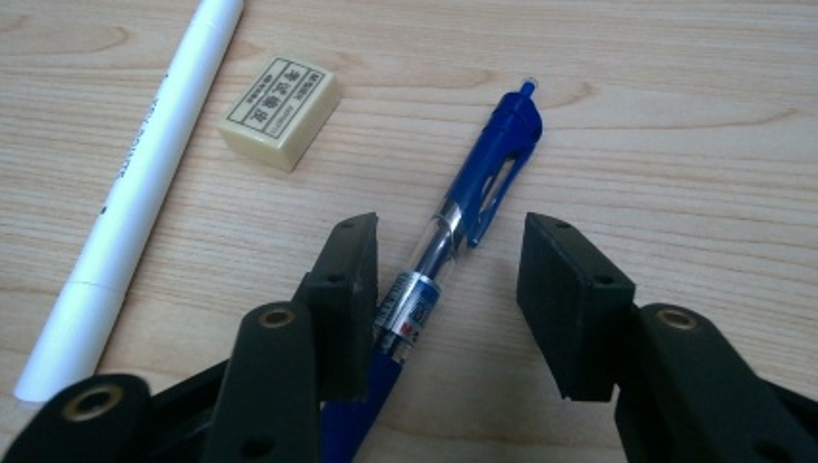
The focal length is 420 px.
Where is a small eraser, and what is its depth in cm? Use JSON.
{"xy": [271, 124], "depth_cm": 12.0}
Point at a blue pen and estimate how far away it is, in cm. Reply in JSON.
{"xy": [506, 141], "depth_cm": 11.6}
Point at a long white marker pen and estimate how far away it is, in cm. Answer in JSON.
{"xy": [66, 352], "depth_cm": 9.4}
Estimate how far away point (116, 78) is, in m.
0.145
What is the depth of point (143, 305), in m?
0.109
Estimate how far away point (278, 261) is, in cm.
11.5
